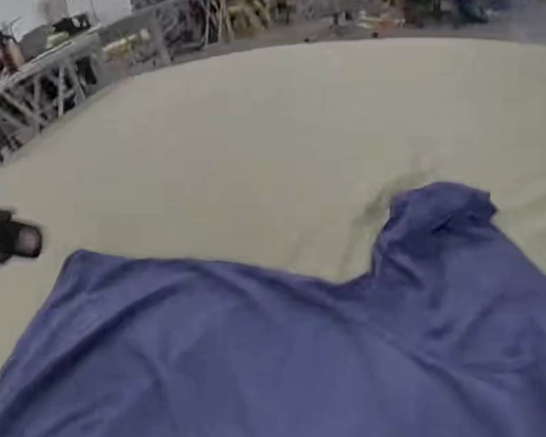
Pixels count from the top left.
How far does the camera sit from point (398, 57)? Looks like 95.1 centimeters.
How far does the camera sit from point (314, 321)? Looks like 31.0 centimeters.
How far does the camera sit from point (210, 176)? Looks like 58.4 centimeters.
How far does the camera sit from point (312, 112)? Looks like 70.5 centimeters.
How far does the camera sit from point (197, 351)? Looks like 31.5 centimeters.
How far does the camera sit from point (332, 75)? Looks like 88.8 centimeters.
